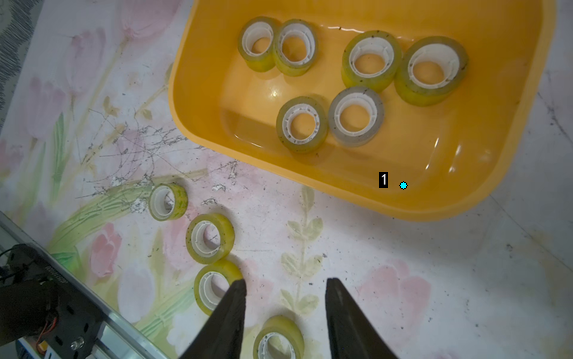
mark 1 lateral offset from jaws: Right by 10.5 centimetres
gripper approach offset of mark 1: 9.5 centimetres
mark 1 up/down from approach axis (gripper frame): Up by 0.1 centimetres
